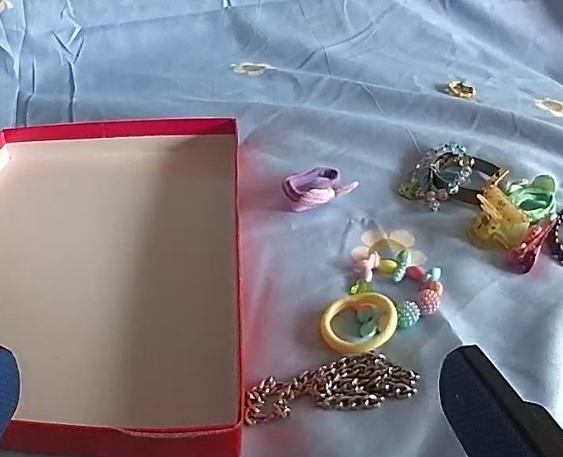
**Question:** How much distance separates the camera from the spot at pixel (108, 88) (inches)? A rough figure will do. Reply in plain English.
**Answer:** The spot at pixel (108, 88) sits 20 in from the camera.

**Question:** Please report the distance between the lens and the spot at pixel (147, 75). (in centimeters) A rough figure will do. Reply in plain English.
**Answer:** The z-distance from the camera to the spot at pixel (147, 75) is 52 cm.

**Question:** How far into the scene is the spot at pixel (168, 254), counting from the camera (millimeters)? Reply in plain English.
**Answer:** The distance from the camera to the spot at pixel (168, 254) is 304 mm.

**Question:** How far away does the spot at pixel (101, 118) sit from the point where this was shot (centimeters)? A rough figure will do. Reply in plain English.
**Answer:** Looking through the camera, the spot at pixel (101, 118) is about 44 cm away.

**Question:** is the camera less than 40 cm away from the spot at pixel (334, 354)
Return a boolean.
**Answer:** true

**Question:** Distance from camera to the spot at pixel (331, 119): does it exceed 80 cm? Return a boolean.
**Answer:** false

